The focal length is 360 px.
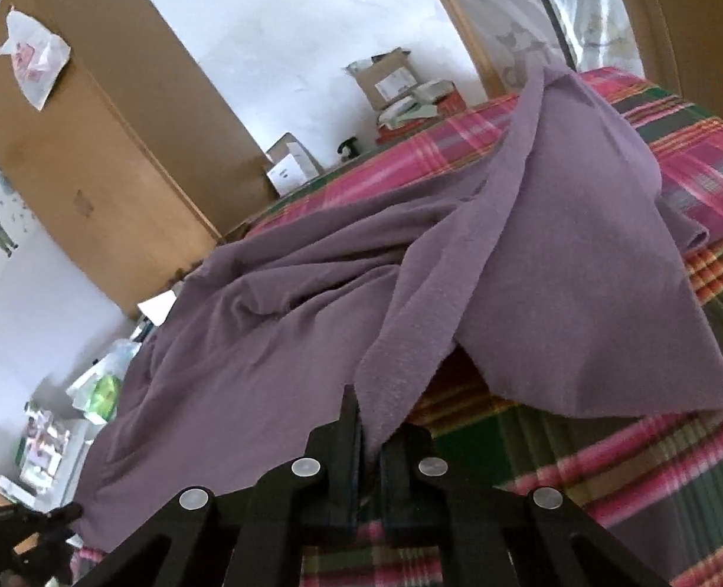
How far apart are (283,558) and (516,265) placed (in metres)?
0.148

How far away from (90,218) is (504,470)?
152.7 centimetres

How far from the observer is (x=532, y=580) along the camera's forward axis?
5.2 cm

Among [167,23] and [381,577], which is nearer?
[381,577]

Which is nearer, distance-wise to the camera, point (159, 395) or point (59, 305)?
point (159, 395)

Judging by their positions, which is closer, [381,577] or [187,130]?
[381,577]

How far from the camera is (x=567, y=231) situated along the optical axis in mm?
152

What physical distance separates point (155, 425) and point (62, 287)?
152.4cm

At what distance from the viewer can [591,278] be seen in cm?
14.3

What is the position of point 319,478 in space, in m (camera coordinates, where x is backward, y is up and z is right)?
(-0.076, -0.042, -0.010)

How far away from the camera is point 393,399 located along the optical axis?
0.331 feet

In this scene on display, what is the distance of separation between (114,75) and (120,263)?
0.761 meters

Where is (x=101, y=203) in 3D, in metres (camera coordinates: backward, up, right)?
(-1.056, 0.333, -0.953)

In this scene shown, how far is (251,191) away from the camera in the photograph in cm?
136.3

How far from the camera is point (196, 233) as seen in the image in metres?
1.129

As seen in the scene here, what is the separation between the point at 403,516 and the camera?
6.8 centimetres

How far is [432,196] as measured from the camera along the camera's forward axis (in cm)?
30.3

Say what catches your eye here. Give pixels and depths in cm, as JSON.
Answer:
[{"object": "purple garment", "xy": [553, 261], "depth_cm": 15.2}]
